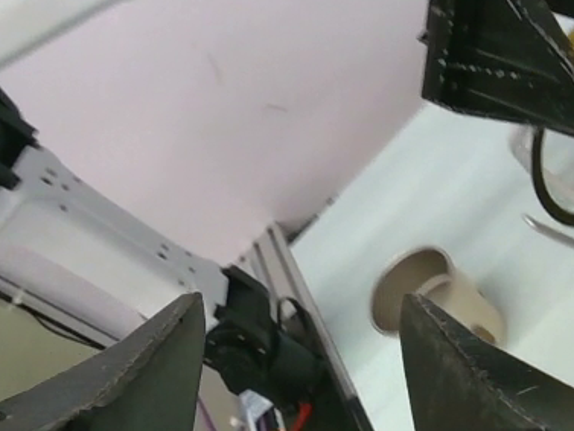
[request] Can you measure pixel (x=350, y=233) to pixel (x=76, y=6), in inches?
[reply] about 17.3in
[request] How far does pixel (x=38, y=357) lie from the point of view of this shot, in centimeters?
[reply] about 83.3cm
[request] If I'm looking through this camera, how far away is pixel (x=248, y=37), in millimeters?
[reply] about 747mm
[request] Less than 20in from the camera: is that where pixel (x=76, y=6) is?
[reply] yes
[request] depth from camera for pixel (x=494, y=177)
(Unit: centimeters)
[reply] about 57.1cm
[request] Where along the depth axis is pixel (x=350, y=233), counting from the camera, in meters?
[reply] about 0.708m
